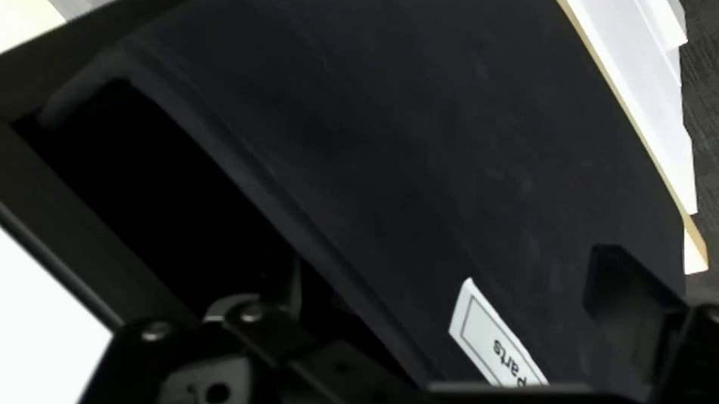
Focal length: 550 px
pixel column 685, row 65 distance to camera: 49.6 inches
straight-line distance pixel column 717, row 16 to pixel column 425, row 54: 49.0 inches
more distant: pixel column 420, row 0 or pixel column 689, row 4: pixel column 689, row 4
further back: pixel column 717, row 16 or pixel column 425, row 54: pixel column 717, row 16
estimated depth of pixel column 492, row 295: 7.6 inches
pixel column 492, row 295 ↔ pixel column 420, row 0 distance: 5.1 inches
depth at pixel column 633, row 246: 13.0 inches
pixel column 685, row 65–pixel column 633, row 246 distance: 44.7 inches
